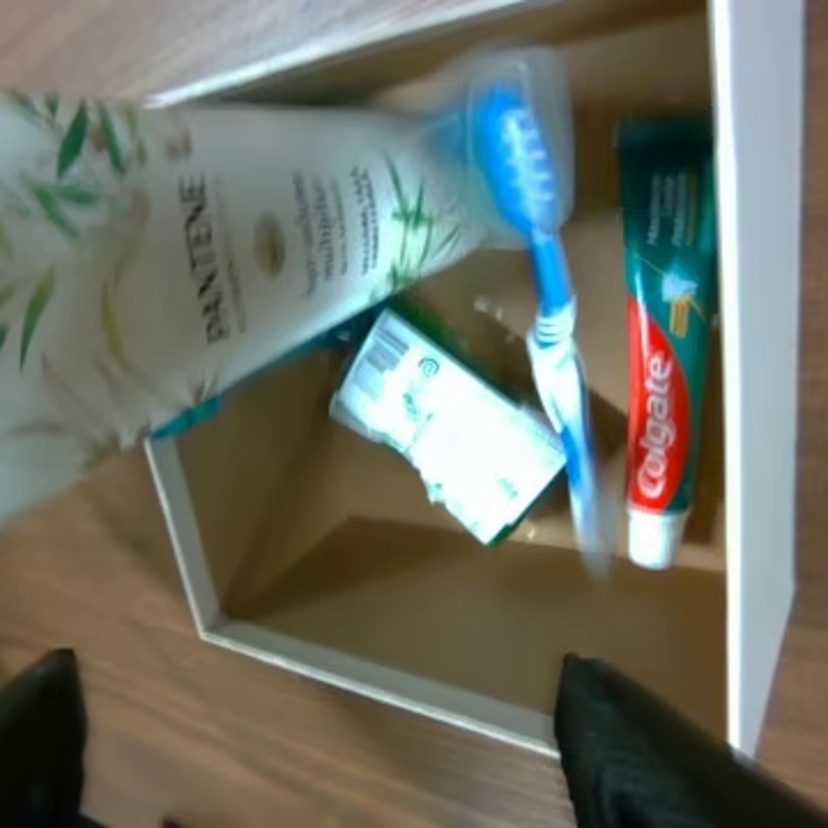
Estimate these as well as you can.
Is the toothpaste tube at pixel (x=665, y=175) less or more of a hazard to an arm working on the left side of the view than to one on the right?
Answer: Less.
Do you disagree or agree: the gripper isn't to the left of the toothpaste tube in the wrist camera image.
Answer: Disagree.
